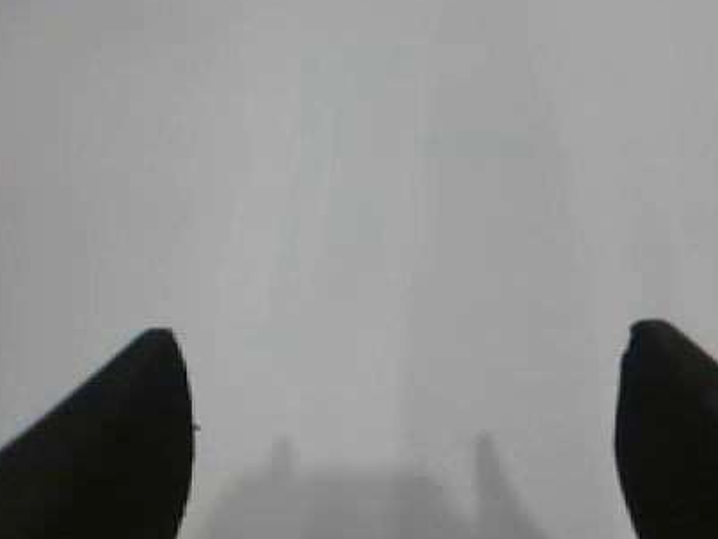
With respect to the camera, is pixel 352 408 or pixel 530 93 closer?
pixel 352 408

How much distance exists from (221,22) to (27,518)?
35.2cm

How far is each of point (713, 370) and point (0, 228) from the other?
30.6cm

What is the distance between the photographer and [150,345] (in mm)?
114

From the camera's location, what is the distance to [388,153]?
355 millimetres

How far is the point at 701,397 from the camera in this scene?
94mm

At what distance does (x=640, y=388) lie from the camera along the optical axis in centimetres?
10.9

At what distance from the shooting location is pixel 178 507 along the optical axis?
11.8 centimetres

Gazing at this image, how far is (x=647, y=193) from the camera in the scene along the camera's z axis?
13.22 inches

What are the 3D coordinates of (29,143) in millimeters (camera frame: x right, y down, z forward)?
(-136, -53, 370)

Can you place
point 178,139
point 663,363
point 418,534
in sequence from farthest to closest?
point 178,139 > point 418,534 > point 663,363

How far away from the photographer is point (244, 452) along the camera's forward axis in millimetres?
293

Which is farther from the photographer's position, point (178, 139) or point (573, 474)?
point (178, 139)

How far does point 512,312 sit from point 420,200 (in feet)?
0.197

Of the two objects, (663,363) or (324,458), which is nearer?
(663,363)

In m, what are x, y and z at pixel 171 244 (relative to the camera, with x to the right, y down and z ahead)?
(-0.071, -0.010, 0.338)

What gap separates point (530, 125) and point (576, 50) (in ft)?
0.164

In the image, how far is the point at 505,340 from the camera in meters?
0.307

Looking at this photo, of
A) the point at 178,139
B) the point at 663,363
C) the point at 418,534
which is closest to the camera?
the point at 663,363

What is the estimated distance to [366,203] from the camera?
1.122ft

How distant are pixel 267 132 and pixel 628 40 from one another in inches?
6.54

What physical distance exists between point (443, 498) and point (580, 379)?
0.204 ft

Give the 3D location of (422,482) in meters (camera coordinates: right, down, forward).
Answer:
(0.020, 0.068, 0.284)
